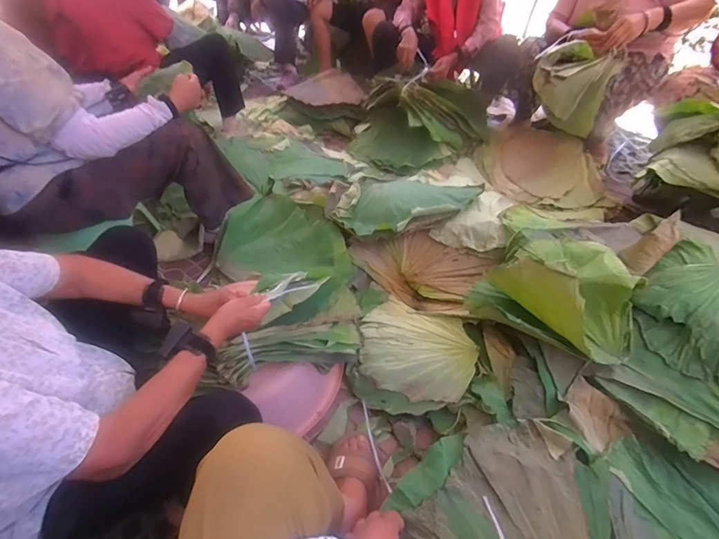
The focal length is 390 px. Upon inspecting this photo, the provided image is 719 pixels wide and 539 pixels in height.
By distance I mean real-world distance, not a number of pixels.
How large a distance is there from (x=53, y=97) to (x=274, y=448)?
0.979 metres

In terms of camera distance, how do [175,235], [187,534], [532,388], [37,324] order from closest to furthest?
[187,534] → [37,324] → [532,388] → [175,235]

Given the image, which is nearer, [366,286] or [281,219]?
[366,286]

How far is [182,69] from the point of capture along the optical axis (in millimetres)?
1205

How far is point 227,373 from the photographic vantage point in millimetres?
804

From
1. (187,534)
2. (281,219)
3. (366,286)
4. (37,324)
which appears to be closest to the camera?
(187,534)

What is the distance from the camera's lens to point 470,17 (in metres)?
1.778

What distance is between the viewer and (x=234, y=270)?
4.238ft

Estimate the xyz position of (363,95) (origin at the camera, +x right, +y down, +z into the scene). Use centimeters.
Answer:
(2.3, -89.1, 200.3)

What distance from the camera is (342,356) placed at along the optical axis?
88.0 cm

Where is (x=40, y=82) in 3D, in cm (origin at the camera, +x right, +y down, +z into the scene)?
(-73.8, -43.3, 90.4)

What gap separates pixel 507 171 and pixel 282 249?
3.144ft

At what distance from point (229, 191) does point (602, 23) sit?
1522 millimetres

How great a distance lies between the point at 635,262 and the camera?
913mm

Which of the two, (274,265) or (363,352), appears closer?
(363,352)

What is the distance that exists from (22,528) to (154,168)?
876 millimetres

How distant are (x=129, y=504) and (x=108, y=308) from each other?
0.443 meters

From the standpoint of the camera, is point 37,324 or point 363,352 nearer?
point 37,324

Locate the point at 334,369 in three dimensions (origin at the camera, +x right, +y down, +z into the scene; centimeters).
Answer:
(-6.5, 25.8, 100.8)

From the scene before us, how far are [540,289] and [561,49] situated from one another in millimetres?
1106

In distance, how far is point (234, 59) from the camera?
1.987 metres

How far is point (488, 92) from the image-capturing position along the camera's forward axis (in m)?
1.746

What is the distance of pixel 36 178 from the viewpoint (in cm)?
100.2
